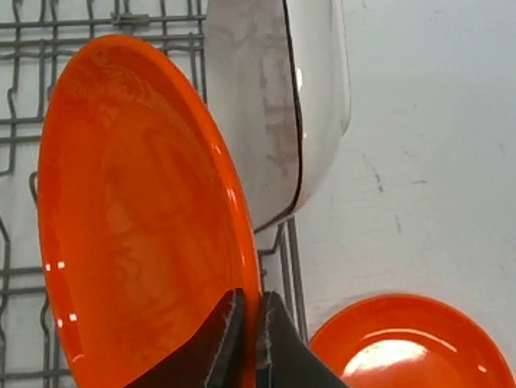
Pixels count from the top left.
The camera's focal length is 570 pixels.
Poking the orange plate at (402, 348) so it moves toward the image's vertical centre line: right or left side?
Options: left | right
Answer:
right
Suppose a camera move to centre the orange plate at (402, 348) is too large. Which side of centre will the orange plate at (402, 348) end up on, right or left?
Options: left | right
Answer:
left
